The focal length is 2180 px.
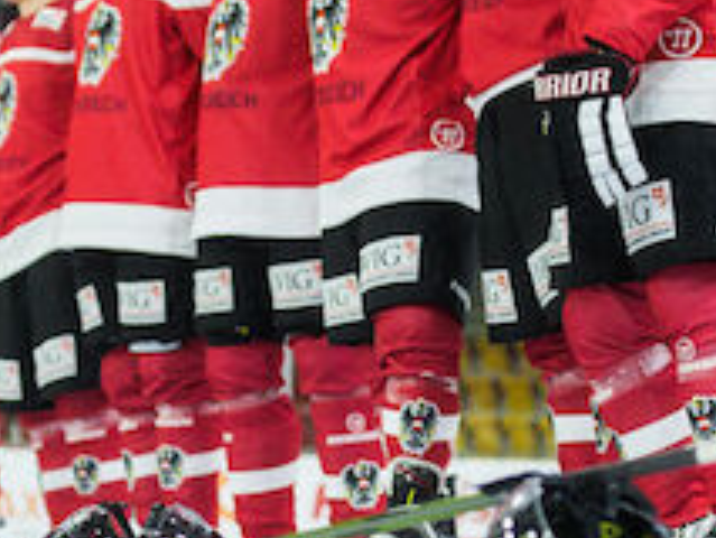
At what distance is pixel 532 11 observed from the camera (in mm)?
4099

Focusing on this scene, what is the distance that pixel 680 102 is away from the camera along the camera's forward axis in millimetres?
3702

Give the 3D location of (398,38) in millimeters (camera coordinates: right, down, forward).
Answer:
(84, -476, 4514)

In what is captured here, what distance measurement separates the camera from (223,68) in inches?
193

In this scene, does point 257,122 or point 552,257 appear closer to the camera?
point 552,257

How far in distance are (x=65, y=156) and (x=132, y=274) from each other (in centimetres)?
64

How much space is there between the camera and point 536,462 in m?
12.2

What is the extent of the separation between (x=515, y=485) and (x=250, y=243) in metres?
1.93

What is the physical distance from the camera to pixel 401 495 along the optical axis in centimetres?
414

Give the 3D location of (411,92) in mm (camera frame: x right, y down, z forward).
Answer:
(109, -360, 4465)

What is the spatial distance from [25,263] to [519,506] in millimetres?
2668

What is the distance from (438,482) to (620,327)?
60cm

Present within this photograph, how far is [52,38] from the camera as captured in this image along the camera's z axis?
5518mm

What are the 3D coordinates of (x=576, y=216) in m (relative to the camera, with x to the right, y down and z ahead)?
(0.36, -0.09, 3.71)

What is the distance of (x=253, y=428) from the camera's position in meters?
4.78

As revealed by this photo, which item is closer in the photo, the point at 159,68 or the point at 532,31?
the point at 532,31

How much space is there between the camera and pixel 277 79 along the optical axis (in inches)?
192

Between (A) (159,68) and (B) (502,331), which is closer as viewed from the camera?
(B) (502,331)

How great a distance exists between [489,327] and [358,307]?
0.61 meters

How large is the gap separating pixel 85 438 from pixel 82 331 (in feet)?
1.15

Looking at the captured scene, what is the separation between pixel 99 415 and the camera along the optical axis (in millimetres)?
5249
